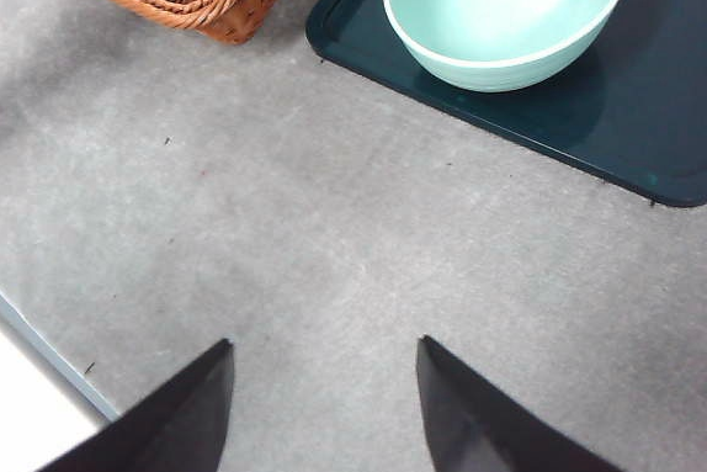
1. Determine whether the tray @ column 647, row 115 is within 0.5m of the end-effector fingertips. Answer yes or no.
yes
2. Determine whether the bowl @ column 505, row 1 is within 0.2m of the end-effector fingertips. Answer yes or no.
no
